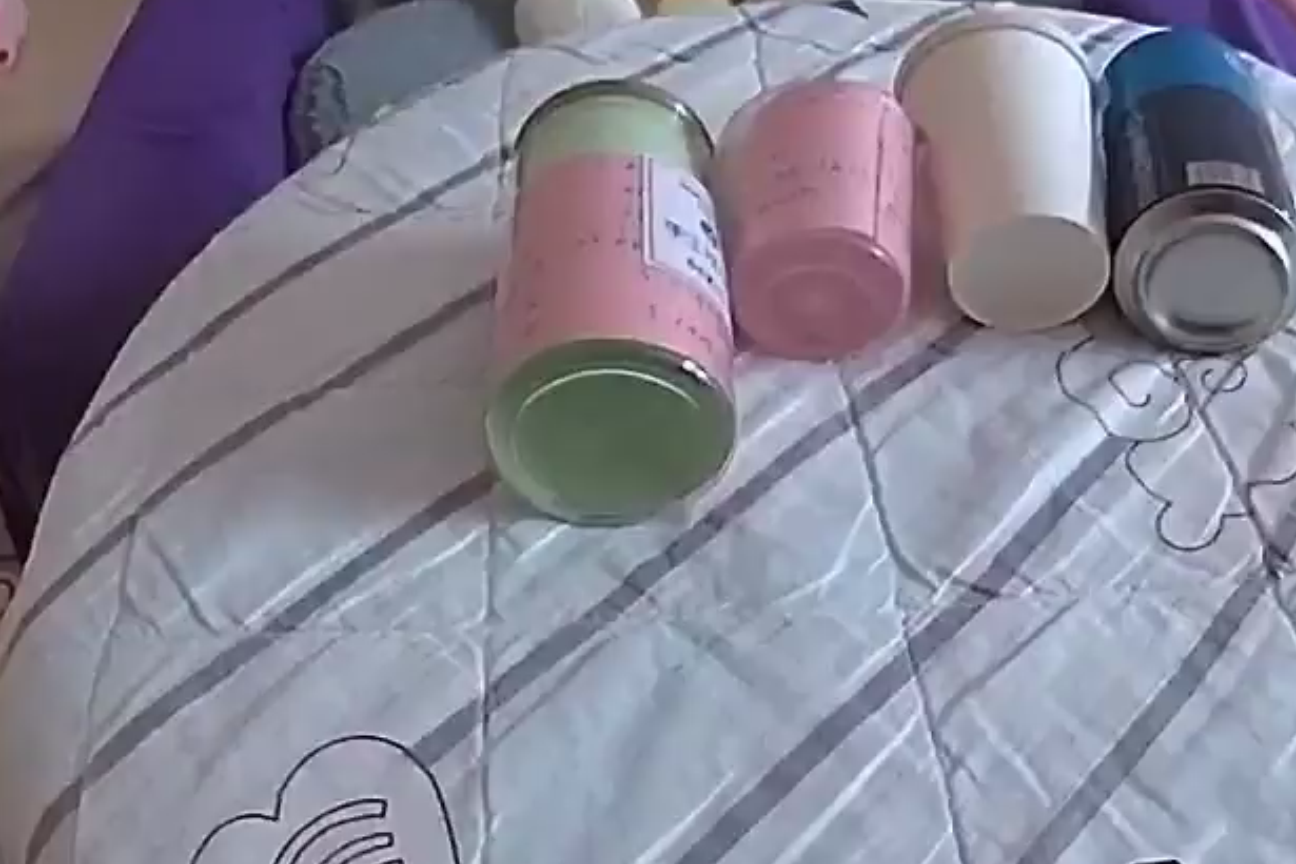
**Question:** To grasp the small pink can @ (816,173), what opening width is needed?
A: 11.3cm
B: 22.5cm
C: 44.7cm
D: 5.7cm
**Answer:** D

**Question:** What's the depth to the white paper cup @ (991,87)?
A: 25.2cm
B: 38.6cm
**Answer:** B

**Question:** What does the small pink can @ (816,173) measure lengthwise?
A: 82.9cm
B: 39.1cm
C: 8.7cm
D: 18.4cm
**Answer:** C

